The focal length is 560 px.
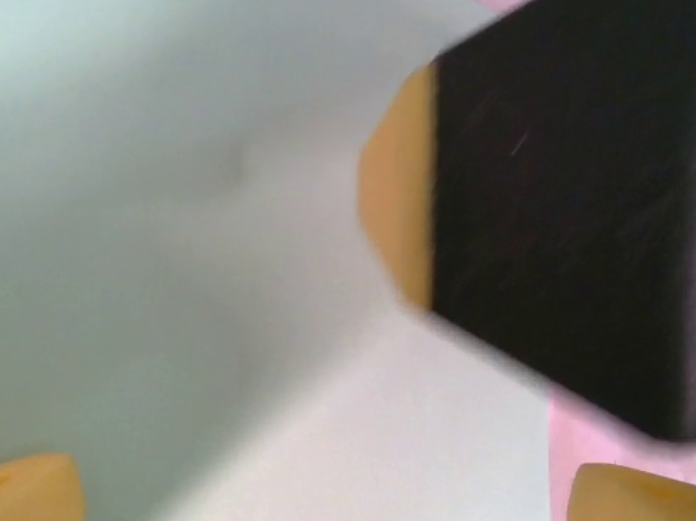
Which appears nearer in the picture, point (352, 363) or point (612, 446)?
point (352, 363)

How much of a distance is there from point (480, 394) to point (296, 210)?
3.16 inches

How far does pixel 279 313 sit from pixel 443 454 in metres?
0.065

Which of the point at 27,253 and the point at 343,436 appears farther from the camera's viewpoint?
the point at 343,436

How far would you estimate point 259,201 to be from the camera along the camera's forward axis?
12.8 centimetres

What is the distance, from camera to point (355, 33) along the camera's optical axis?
15.8 centimetres

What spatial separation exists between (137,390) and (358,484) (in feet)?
0.194

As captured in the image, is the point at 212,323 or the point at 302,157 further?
the point at 302,157

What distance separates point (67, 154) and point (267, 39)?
5.9 cm

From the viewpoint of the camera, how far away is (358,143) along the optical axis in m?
0.151

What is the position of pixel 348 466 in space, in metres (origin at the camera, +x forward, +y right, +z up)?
(0.132, 0.000, -0.049)

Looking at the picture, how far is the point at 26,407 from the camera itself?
9.1 cm

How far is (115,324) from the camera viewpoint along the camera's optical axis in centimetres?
10.3

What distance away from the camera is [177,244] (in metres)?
0.114

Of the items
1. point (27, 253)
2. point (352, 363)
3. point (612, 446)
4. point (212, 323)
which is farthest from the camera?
point (612, 446)

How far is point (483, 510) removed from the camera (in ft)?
0.525

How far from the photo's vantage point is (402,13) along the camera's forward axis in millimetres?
173

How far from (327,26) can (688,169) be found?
4.92 inches

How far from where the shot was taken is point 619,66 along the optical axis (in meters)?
0.046

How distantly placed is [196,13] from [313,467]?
105 mm

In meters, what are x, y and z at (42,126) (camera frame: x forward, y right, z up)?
(0.100, -0.056, 0.024)

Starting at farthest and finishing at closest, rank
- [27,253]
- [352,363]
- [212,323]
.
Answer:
[352,363] > [212,323] > [27,253]

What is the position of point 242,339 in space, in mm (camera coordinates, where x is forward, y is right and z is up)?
(119, -23, -17)
